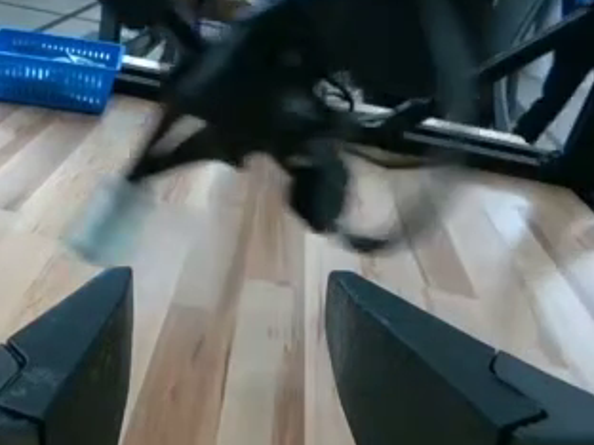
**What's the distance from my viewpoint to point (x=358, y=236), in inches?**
21.2 in

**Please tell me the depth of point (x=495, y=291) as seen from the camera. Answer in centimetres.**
51.2 cm

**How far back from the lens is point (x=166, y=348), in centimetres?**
35.3 cm

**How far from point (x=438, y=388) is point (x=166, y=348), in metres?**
0.298 m

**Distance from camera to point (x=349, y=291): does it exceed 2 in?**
yes

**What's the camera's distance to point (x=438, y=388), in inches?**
2.9 in

